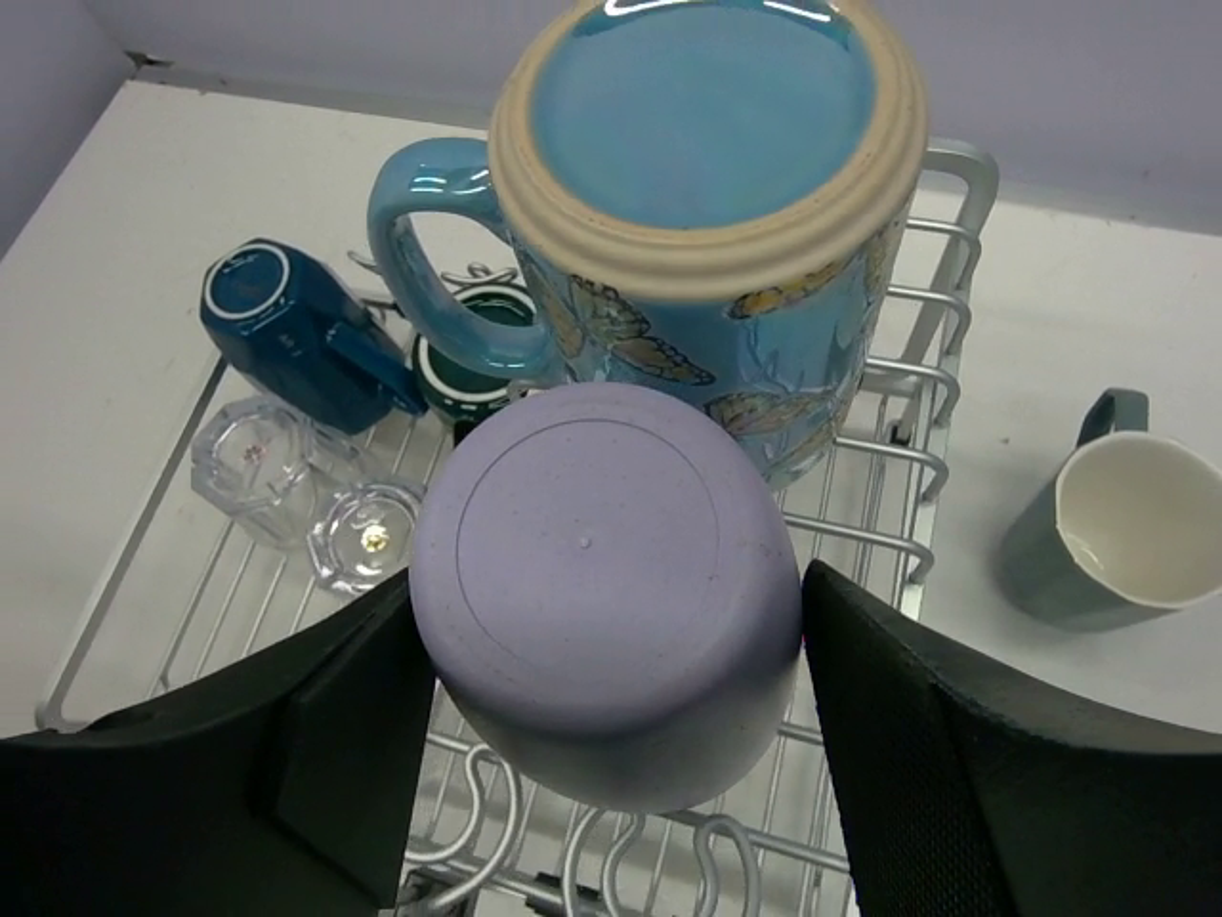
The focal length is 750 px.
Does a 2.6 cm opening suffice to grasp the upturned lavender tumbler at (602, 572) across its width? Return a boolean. false
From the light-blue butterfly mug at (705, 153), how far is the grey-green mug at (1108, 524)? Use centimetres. 36
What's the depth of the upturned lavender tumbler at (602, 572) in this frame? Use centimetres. 11
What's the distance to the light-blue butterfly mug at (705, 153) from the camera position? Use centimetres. 13
